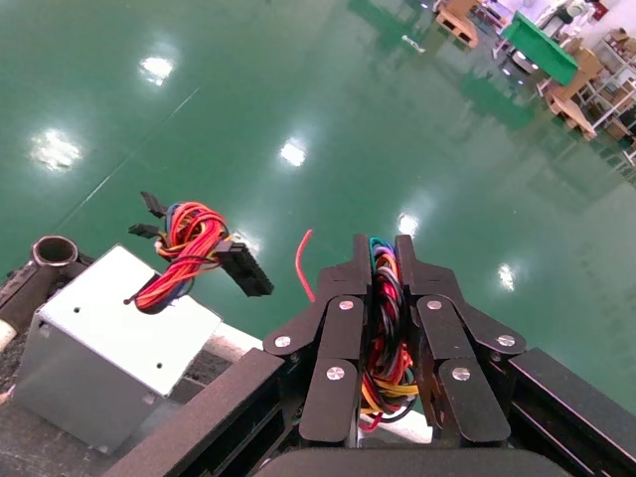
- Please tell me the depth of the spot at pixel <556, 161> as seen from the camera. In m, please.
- Around 3.85 m
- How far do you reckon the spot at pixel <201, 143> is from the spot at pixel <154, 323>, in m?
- Around 1.59 m
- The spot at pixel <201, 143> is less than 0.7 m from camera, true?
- Nope
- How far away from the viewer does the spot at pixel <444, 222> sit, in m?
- Around 2.33 m
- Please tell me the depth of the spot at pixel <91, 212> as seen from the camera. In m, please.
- Around 1.39 m
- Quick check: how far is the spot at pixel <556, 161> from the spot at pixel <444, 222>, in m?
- Around 2.23 m
